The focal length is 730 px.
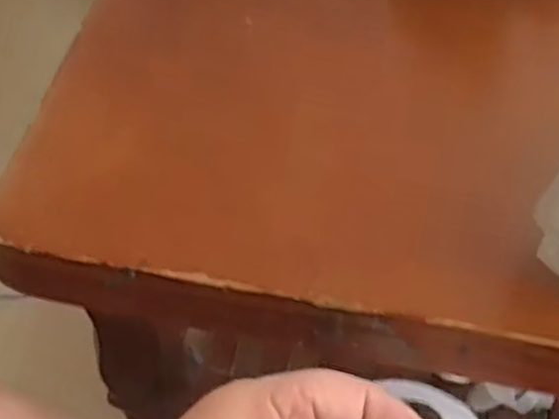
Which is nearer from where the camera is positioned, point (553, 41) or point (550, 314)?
point (550, 314)

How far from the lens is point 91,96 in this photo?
0.51 m

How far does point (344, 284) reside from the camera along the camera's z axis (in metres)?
0.43

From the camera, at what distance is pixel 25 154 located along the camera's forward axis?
48.5 centimetres

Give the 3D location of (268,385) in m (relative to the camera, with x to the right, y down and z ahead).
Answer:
(-0.004, 0.054, 0.226)

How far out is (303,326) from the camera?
443mm

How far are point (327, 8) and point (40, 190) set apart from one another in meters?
0.26

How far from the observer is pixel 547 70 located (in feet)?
1.83

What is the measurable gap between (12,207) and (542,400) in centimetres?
52.8

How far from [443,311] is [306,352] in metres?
0.09

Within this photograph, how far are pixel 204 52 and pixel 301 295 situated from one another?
0.21 metres

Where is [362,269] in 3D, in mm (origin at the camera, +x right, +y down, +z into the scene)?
(50, 37, 446)

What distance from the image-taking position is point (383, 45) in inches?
22.64

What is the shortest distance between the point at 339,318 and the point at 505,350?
0.10 metres

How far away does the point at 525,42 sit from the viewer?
0.57 metres

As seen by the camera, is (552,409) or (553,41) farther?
(552,409)

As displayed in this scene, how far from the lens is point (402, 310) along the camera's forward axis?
1.379 feet

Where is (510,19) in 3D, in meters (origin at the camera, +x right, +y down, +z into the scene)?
(0.183, -0.150, 0.581)

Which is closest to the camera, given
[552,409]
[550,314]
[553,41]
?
[550,314]

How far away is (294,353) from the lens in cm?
45.6

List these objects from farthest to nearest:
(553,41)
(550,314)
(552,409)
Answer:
(552,409), (553,41), (550,314)

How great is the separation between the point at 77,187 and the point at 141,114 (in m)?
0.07
